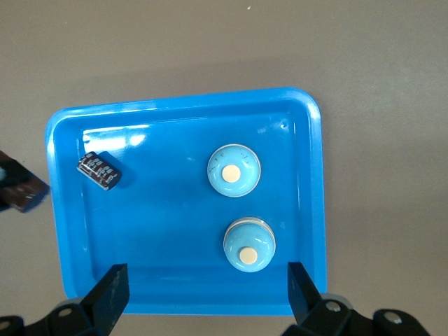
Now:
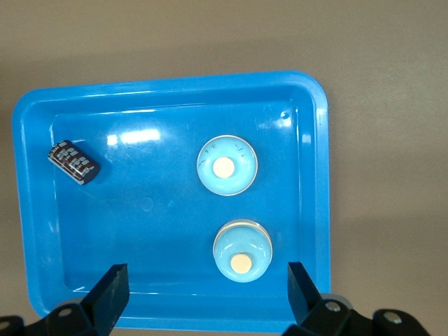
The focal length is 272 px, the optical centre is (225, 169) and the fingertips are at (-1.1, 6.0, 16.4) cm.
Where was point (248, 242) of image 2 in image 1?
[253, 237]
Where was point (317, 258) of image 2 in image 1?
[314, 251]
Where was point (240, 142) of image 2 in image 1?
[245, 150]
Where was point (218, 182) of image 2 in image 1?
[226, 186]
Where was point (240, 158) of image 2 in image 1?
[245, 165]
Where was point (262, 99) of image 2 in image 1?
[263, 111]
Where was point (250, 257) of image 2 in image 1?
[256, 250]
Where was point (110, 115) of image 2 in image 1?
[130, 128]
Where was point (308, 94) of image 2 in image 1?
[303, 108]
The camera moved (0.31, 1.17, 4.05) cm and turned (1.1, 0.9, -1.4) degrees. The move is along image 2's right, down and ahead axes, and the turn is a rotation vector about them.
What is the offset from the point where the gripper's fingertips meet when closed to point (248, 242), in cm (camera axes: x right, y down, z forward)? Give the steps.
Same point in image 1: (253, 237)
Lens distortion: small
Corrected for the turn = (253, 237) rotated by (-1.1, -0.9, 1.4) degrees = (247, 243)
Parallax in x = 247 - 248 = -1 px, too small to triangulate
Depth ≈ 26.6 cm
Right of the camera = (x - centre x) × depth / focal length = (248 - 225) × 26.6 / 272 = 2.2 cm
Down from the camera = (y - centre y) × depth / focal length = (242 - 169) × 26.6 / 272 = 7.1 cm
From the fingertips = (right, down, depth) - fingertips = (2.2, 7.1, 26.6) - (-1.1, 6.0, 16.4) = (3.3, 1.1, 10.2) cm
Would closing now pinch that exact spot? no
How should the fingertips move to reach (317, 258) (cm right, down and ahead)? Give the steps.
Same point in image 1: (314, 251)
Lens distortion: small
Corrected for the turn = (314, 251) rotated by (-1.1, -0.9, 1.4) degrees = (308, 258)
Parallax in x = 308 - 317 = -9 px, too small to triangulate
Depth ≈ 26.6 cm
Right of the camera = (x - centre x) × depth / focal length = (317 - 225) × 26.6 / 272 = 9.0 cm
Down from the camera = (y - centre y) × depth / focal length = (258 - 169) × 26.6 / 272 = 8.7 cm
From the fingertips = (right, down, depth) - fingertips = (9.0, 8.7, 26.6) - (-1.1, 6.0, 16.4) = (10.1, 2.7, 10.2) cm
Would closing now pinch that exact spot? no
